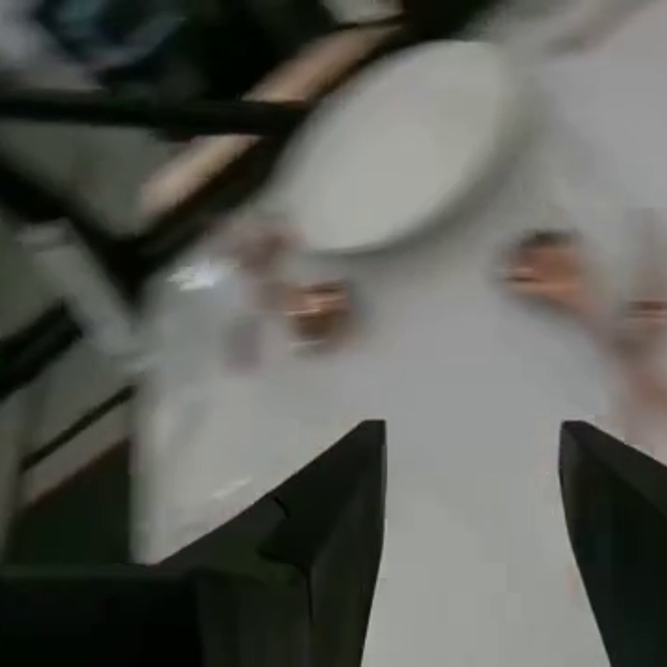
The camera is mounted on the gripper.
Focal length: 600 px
Q: Would you say the copper utensil at (547, 271) is left or right of the gripper?
A. right
B. left
A: A
Q: How far forward must the end effector still travel before its fingertips draw even with the copper utensil at (547, 271)?
A. 33cm
B. 22cm
A: B
